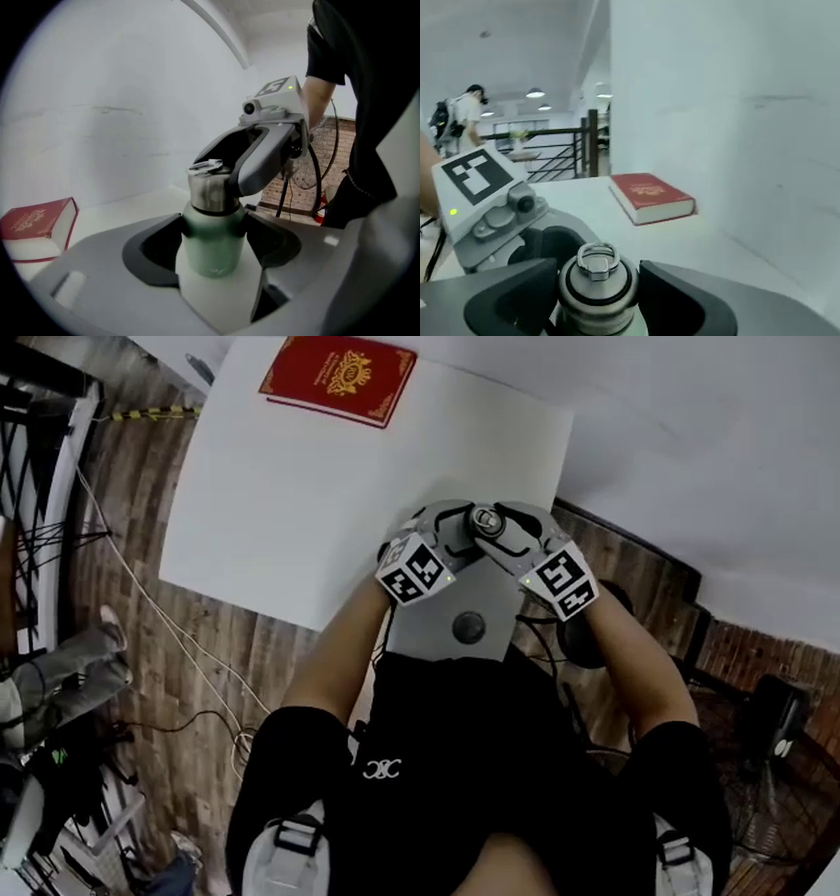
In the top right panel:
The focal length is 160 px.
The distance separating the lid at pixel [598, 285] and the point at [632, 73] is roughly 0.809 m.
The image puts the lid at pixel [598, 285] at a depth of 0.072 m.
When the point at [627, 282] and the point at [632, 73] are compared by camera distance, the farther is the point at [632, 73].
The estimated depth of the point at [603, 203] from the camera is 0.459 m.
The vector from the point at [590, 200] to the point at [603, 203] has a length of 0.048 m.
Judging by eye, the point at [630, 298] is 0.080 m from the camera.
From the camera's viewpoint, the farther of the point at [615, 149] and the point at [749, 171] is the point at [615, 149].
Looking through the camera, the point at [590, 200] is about 0.477 m away.
